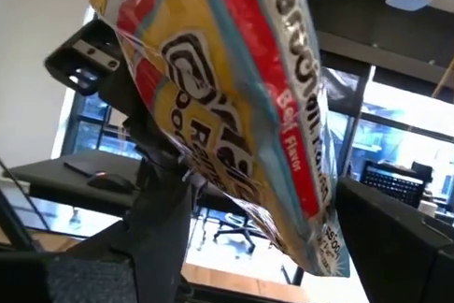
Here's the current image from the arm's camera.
Prompt: How far does the packet near (240, 111) lie from the point of view of this shot (millimetres)?
Response: 72 millimeters, roughly.

Prompt: Lateral shift needed to align the end effector with the packet near (240, 111) (millimetres)?
Response: About 10 millimeters left.

